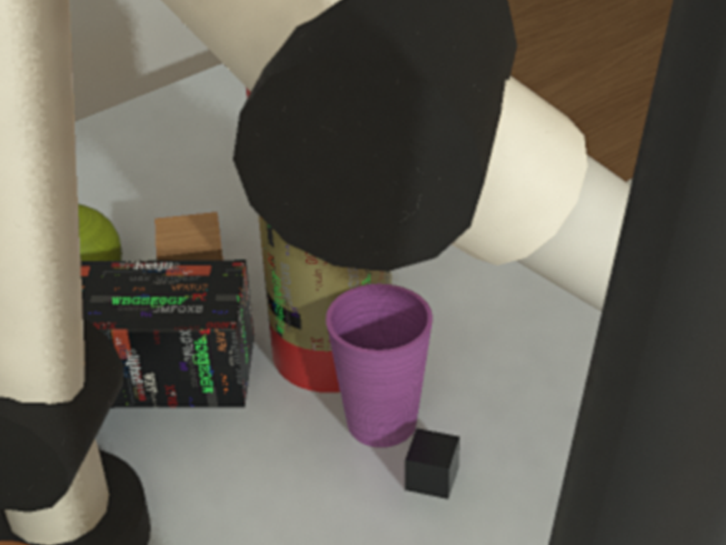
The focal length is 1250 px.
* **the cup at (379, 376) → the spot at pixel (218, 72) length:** 542 millimetres.
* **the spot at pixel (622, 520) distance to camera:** 269 millimetres.
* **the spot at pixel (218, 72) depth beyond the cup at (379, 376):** 449 millimetres.
